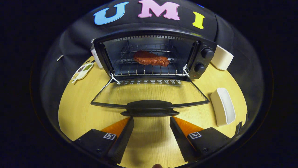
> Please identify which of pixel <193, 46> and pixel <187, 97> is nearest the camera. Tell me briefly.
Should be pixel <193, 46>.
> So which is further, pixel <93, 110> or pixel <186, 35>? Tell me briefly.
It would be pixel <93, 110>.
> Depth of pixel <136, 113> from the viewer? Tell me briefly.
That's 0.144m.
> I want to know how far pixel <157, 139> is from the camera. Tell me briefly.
0.144m, roughly.
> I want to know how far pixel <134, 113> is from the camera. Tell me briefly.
0.144m, roughly.
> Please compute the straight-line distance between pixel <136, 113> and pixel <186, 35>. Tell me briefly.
Looks like 0.224m.
